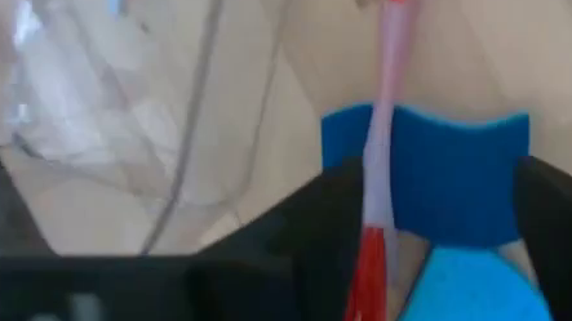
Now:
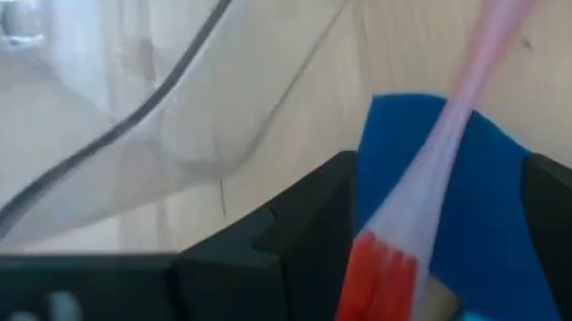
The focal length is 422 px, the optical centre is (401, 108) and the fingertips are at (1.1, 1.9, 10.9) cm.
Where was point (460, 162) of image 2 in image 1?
[398, 141]
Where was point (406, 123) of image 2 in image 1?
[349, 130]
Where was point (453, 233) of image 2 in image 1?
[409, 194]
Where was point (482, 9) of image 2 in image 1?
[379, 28]
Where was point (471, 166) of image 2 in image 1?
[407, 143]
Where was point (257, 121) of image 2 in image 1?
[245, 156]
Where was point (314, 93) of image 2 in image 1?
[277, 121]
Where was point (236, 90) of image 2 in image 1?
[221, 140]
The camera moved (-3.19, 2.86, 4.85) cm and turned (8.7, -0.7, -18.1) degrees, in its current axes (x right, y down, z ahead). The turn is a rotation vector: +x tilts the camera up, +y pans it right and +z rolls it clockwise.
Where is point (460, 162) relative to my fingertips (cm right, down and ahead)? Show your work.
In image 1: (398, 141)
Lens distortion: small
With the camera's turn undone = (398, 141) rotated by (-8.7, 0.7, 18.1) degrees = (383, 204)
Shift in x = 383 − 460 = -77 px
Pixels from centre = 383 − 401 = -18 px
Depth = (focal length × move right − pixels from centre × move ahead) / shift = (422 × (-3.19) − (-18) × 4.85) / (-77) = (-1346.18 − (-87.3)) / (-77) = -1258.88 / (-77) = 16.3 cm
Right of the camera = (x − centre x) × depth / focal length = (460 − 401) × 16.3 / 422 = 2.3 cm
Down from the camera = (y − centre y) × depth / focal length = (162 − 108) × 16.3 / 422 = 2.1 cm
From the fingertips = (right, down, depth) − fingertips = (2.3, 2.1, 16.3) − (1.1, 1.9, 10.9) = (1.2, 0.2, 5.4) cm
Between the fingers? no
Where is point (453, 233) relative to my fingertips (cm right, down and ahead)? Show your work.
In image 1: (409, 194)
Lens distortion: small
With the camera's turn undone = (409, 194) rotated by (-8.7, 0.7, 18.1) degrees = (376, 261)
Shift in x = 376 − 453 = -77 px
Pixels from centre = 376 − 401 = -25 px
Depth = (focal length × move right − pixels from centre × move ahead) / shift = (422 × (-3.19) − (-25) × 4.85) / (-77) = (-1346.18 − (-121.25)) / (-77) = -1224.93 / (-77) = 15.9 cm
Right of the camera = (x − centre x) × depth / focal length = (453 − 401) × 15.9 / 422 = 2.0 cm
Down from the camera = (y − centre y) × depth / focal length = (233 − 108) × 15.9 / 422 = 4.7 cm
From the fingertips = (right, down, depth) − fingertips = (2.0, 4.7, 15.9) − (1.1, 1.9, 10.9) = (0.9, 2.8, 5.0) cm
Between the fingers? no
